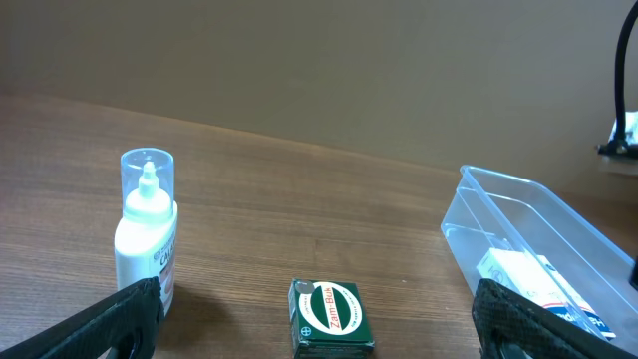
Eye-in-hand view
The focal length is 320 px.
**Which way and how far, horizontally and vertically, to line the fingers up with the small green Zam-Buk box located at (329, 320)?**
0.8 centimetres to the right; 14.3 centimetres down.

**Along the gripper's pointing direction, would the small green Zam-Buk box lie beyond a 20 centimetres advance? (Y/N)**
N.

